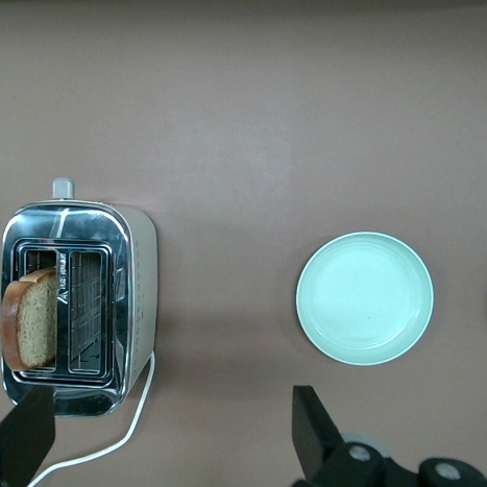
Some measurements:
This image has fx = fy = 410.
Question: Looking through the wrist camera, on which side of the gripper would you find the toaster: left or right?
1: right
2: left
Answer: 2

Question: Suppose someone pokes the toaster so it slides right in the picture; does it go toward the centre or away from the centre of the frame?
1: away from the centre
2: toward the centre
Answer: 2

